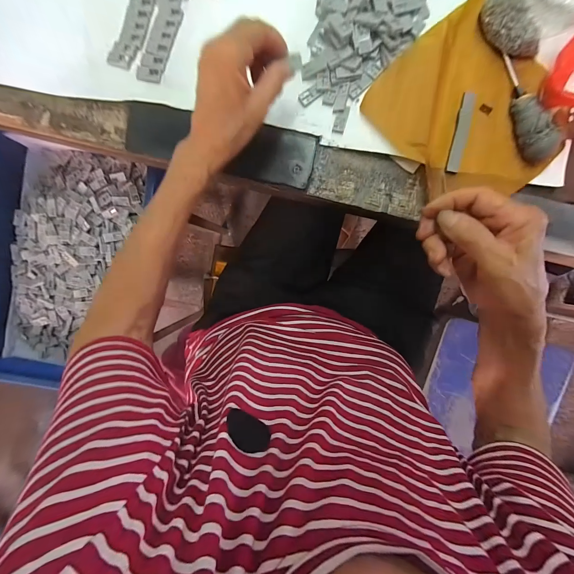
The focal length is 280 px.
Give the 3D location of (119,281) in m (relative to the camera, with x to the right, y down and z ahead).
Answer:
(-0.145, -0.005, 0.239)

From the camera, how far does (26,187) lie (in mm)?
500

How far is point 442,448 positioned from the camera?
10.21 inches

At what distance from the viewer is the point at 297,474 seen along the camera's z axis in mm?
179

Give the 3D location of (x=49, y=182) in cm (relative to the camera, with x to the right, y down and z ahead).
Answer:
(-42.0, -18.5, 48.6)

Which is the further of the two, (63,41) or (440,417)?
(440,417)

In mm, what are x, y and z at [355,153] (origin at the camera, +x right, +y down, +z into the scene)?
(78, -151, 313)

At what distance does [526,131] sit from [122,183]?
1.852 ft

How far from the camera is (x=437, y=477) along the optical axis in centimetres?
23.2

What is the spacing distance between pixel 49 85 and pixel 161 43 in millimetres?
143

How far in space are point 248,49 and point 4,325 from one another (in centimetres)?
64.4

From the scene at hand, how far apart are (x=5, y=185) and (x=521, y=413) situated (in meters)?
0.811

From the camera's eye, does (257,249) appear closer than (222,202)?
Yes

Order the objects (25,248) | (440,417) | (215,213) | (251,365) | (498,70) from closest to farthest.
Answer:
(251,365) < (498,70) < (25,248) < (440,417) < (215,213)

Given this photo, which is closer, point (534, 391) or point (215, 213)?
point (534, 391)

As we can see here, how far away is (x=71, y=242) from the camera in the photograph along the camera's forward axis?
0.471 meters

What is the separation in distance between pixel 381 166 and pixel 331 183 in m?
0.060

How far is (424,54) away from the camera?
0.943 ft

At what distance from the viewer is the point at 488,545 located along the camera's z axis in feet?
0.605

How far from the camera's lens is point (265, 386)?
249 mm

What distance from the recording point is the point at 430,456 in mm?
249

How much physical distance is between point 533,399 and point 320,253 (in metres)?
0.274

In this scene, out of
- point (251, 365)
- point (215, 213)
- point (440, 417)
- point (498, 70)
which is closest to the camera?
point (251, 365)
